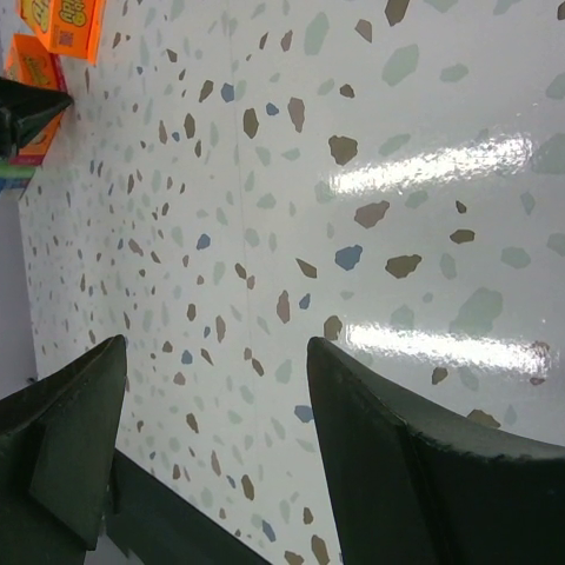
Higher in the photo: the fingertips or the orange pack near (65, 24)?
In the photo, the orange pack near (65, 24) appears higher than the fingertips.
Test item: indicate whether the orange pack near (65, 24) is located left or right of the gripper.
Left, that's it.
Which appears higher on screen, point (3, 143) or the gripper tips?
Point (3, 143) is higher in the 2D image.
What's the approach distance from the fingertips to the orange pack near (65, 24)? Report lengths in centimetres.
Something like 40.7 centimetres.
